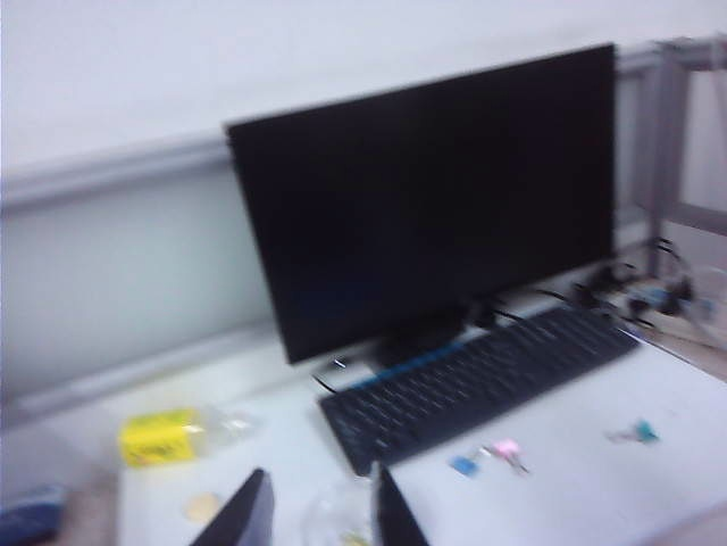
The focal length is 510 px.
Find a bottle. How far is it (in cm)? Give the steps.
Location: (183, 432)
Opposite edges: (179, 408), (188, 458)
Size in pixels = √((188 - 179)² + (458 - 408)²) = 51 px
True size ≈ 6.4 cm
Distance from the camera = focal length × true size / size in pixels = 510 × 6.4 / 51 = 64.0 cm
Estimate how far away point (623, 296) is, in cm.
90.2
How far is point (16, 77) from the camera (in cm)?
56.8
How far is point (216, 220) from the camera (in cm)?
70.6
